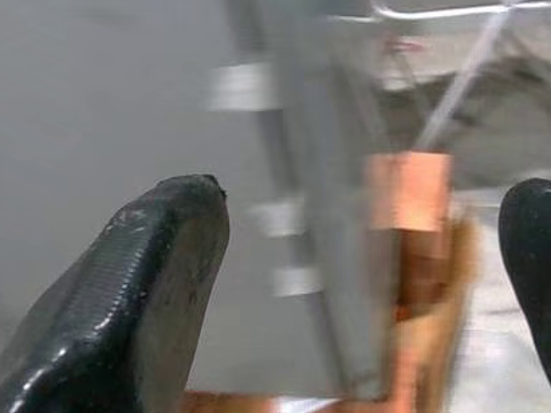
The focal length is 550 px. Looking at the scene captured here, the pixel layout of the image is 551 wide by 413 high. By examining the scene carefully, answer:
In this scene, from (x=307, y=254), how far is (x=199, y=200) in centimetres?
42.1

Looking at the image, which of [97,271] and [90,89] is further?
[90,89]

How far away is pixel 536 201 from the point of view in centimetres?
8.6

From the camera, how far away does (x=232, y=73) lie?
37.9cm

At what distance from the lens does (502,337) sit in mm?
942

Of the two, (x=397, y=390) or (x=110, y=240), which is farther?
(x=397, y=390)

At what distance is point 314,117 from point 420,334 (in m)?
0.656

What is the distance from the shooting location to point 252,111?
1.309 feet

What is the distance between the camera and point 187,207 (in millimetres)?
82

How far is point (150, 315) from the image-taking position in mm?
67

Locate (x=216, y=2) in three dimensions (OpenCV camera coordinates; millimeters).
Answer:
(-37, -129, 344)

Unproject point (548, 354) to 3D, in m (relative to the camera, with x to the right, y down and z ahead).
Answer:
(0.042, 0.023, 0.082)

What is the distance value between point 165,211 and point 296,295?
48.0 cm

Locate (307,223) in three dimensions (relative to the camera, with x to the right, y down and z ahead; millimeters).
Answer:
(28, 14, 476)

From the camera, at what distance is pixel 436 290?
97.5 centimetres

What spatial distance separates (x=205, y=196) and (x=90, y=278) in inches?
1.09

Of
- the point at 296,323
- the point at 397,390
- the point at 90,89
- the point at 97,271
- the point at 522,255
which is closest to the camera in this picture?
the point at 97,271

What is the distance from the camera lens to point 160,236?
0.074 meters

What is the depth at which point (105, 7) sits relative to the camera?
0.367 metres

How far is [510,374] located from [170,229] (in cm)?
95.0

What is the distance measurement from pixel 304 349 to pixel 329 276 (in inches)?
5.51

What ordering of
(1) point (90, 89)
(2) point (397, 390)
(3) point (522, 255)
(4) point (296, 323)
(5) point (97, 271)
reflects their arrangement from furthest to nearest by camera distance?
(2) point (397, 390) > (4) point (296, 323) > (1) point (90, 89) > (3) point (522, 255) > (5) point (97, 271)

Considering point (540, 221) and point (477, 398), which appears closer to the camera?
point (540, 221)
